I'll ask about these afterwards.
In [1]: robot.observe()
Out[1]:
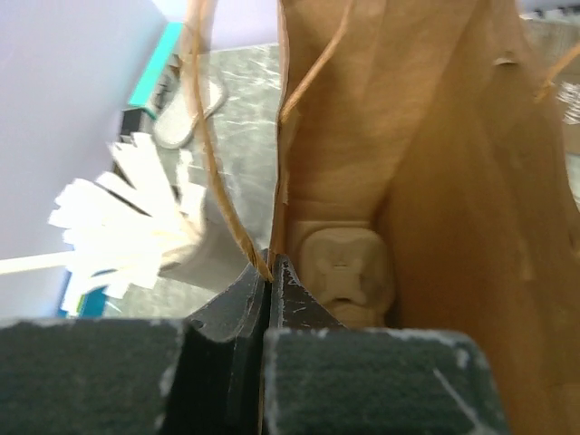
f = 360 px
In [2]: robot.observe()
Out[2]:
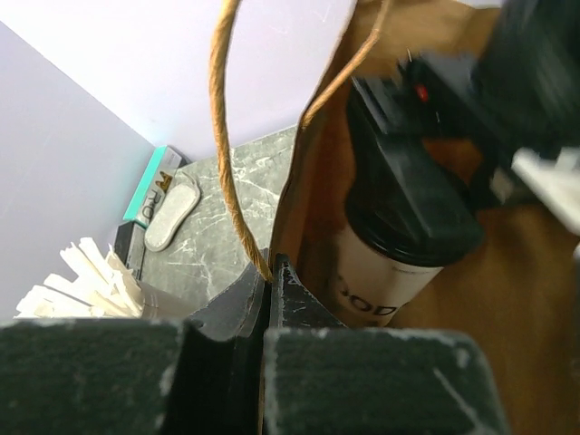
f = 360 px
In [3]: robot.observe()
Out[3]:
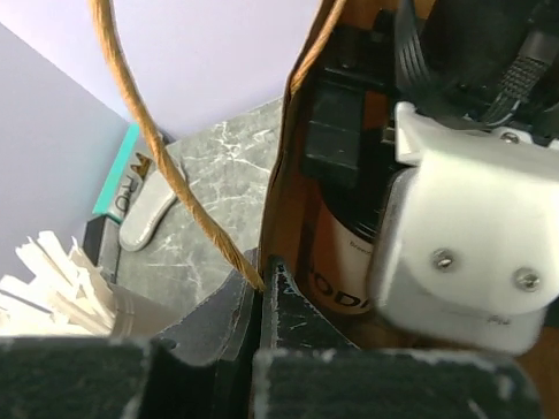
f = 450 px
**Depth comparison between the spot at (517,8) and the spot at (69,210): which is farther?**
The more distant is the spot at (69,210).

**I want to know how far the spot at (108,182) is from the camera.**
The spot at (108,182) sits about 78.2 cm away.

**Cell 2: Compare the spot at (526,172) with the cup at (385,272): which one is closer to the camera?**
The spot at (526,172) is in front.

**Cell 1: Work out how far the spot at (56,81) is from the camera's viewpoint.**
51.2 cm or so.

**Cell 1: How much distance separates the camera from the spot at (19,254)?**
Around 48.7 cm.

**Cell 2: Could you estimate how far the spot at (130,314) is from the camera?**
The camera is 39.1 cm from the spot at (130,314).

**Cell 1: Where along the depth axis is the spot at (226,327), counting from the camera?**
About 7.4 cm from the camera.

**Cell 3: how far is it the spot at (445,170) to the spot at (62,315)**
About 36.8 cm, straight-line.

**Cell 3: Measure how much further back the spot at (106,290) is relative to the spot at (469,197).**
Estimated 31.9 cm.

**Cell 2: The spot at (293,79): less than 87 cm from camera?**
Yes.

